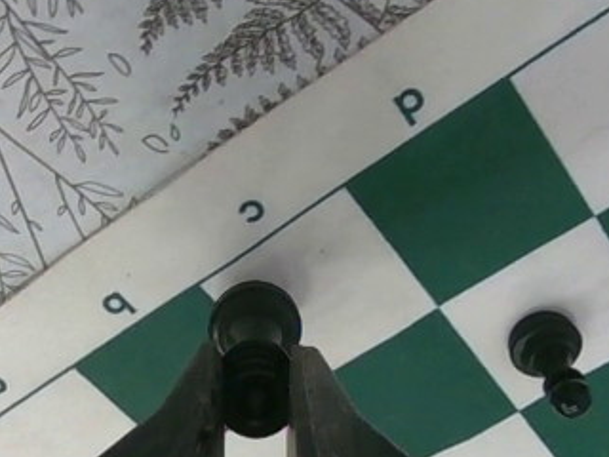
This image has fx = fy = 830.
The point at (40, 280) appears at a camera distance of 17.1cm.
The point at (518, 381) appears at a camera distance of 19.1cm.
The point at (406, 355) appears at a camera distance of 18.6cm.
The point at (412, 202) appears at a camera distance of 16.7cm.
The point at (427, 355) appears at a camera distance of 18.6cm.
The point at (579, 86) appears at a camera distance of 15.7cm.
